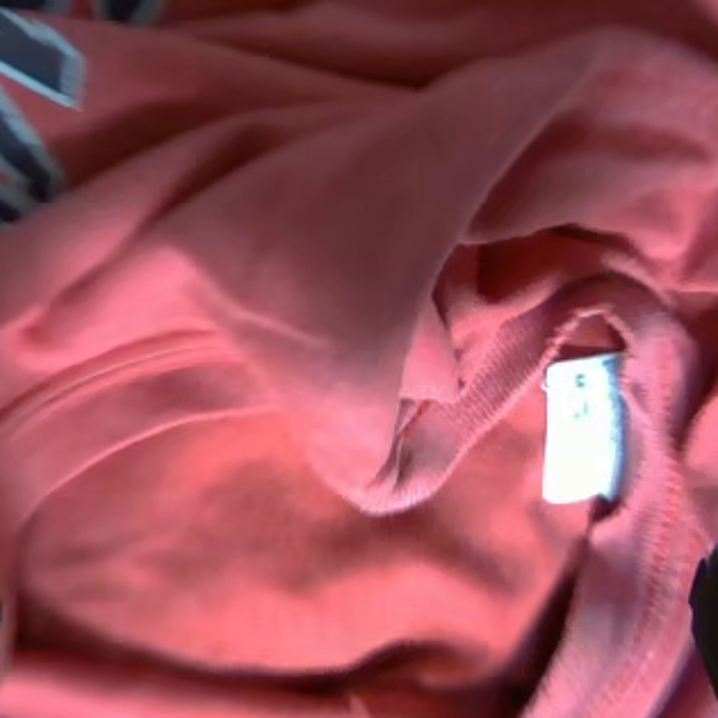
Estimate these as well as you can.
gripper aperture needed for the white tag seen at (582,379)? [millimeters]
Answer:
16
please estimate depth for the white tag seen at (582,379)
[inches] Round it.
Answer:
6
